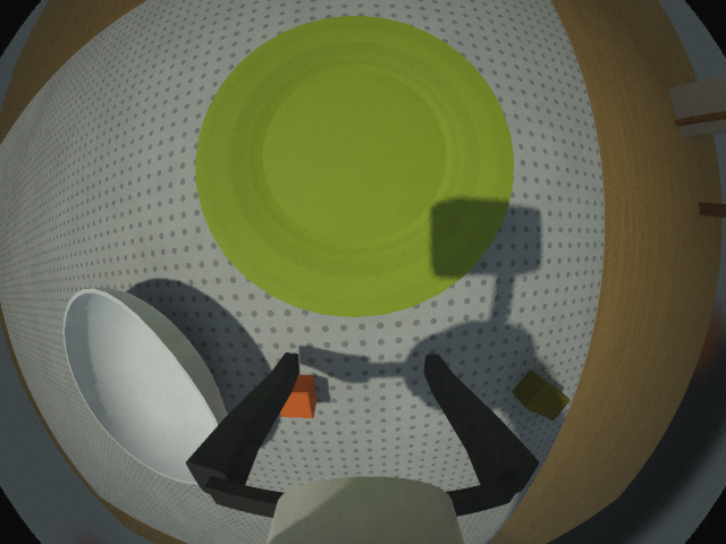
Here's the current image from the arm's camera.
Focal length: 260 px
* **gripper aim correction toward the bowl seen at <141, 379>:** 21.1 centimeters left; 4.4 centimeters down
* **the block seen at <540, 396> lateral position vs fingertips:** 14.4 centimeters right
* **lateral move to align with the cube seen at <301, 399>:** 4.0 centimeters left
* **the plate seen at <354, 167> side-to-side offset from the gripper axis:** 0.4 centimeters left
